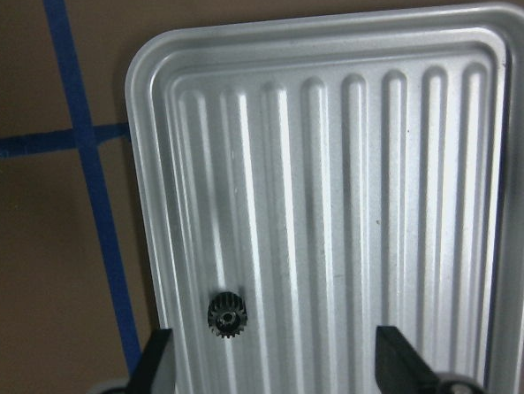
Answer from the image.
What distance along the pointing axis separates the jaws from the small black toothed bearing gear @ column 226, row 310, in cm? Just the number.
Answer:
6.0
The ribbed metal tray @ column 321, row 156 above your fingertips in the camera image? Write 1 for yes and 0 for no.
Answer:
1
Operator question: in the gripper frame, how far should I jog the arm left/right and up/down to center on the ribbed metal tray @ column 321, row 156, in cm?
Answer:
2.8 right and 7.2 up
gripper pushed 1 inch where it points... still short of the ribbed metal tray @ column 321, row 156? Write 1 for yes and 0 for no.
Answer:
1
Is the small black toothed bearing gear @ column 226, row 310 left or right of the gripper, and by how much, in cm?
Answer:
2.1 left
